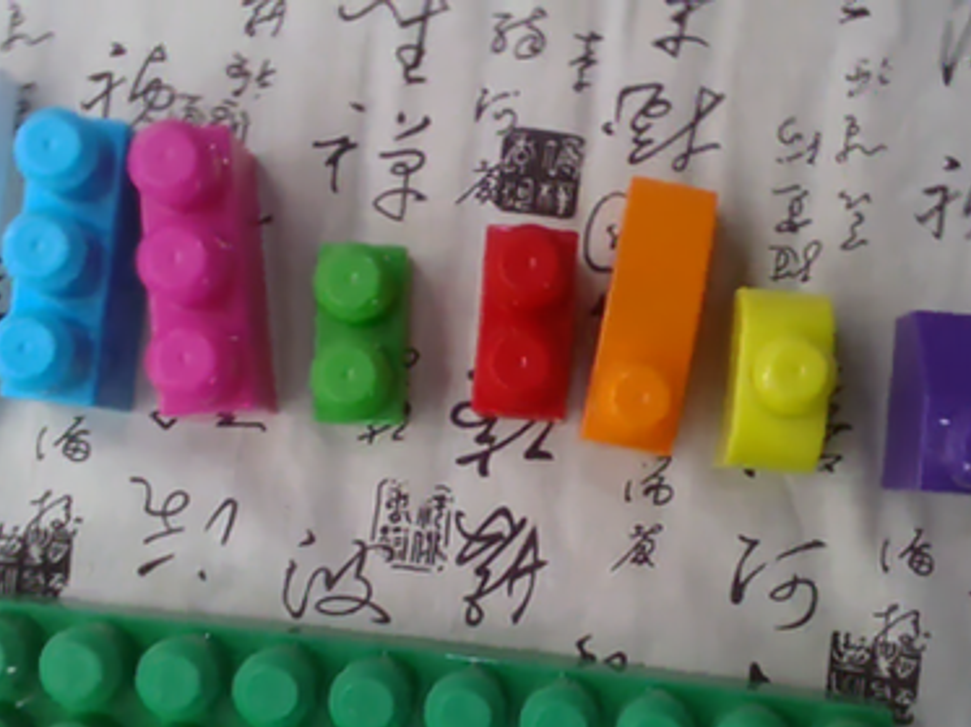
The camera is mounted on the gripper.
Would the yellow-green brick @ [784, 373] make it through a 2 cm-wide passage? No
Determine the length of the yellow-green brick @ [784, 373]. 6.0 cm
the orange brick @ [662, 261], width 3.0 cm
Report the depth value at the purple brick @ [956, 446]. 36.9 cm
